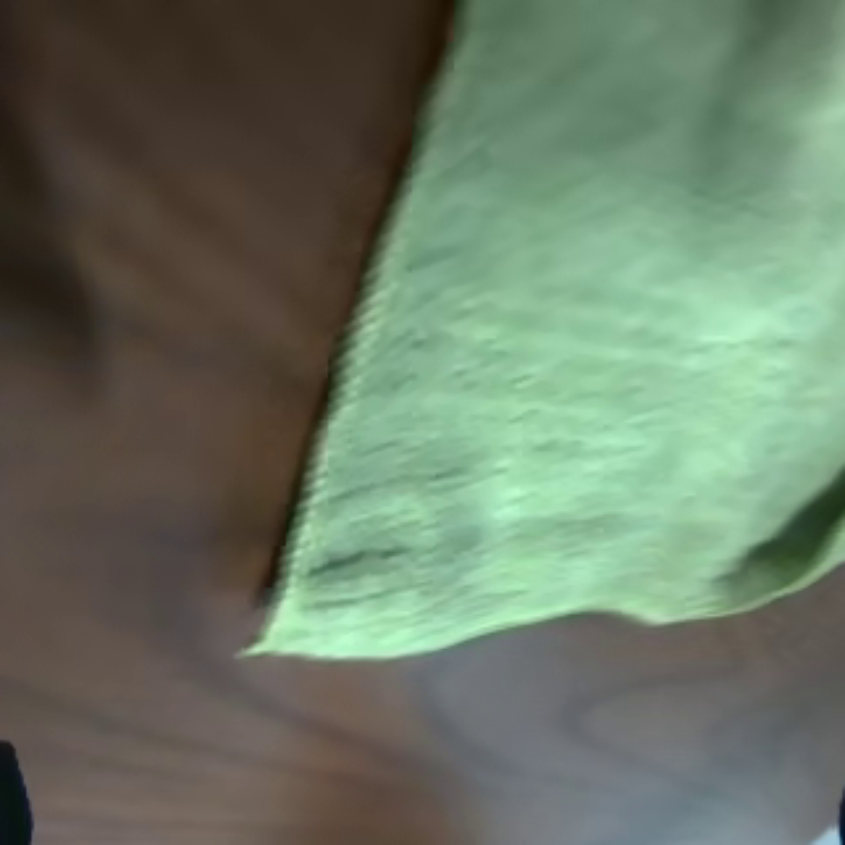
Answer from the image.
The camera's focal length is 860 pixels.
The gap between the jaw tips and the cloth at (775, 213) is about 6 inches.
